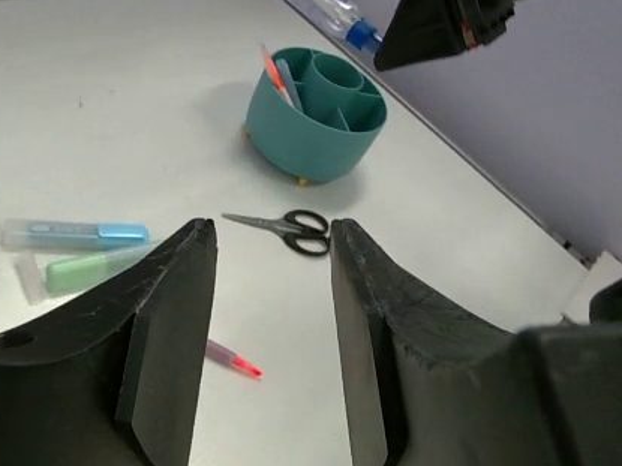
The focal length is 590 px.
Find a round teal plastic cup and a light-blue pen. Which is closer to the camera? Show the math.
Round teal plastic cup: pixel (316, 144), depth ≈ 61.9 cm
Light-blue pen: pixel (21, 234), depth ≈ 47.3 cm
Comparison: 47.3 < 61.9
Closer to the camera: light-blue pen
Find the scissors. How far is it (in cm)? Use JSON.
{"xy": [308, 238], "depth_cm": 61.1}
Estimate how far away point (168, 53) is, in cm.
74.9
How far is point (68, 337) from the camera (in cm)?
7.4
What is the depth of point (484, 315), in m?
0.637
